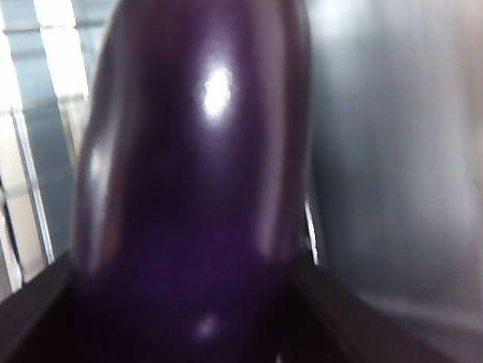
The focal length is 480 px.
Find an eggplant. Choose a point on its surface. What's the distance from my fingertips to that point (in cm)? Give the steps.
Where the fingertips would meet: pixel (181, 251), depth ≈ 12.3 cm
Eggplant: pixel (194, 163), depth ≈ 7.4 cm
Ahead = object depth - fingertip depth = 7.4 - 12.3 = -4.9 cm
Right of the fingertips ≈ 0.2 cm
Down from the fingertips ≈ -2.5 cm
Total distance = sqrt(ahead^2 + right^2 + down^2) = sqrt((-4.9)^2 + 0.2^2 + (-2.5)^2) = 5.5 cm
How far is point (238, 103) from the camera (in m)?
0.07
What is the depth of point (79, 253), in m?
0.09
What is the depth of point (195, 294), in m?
0.07
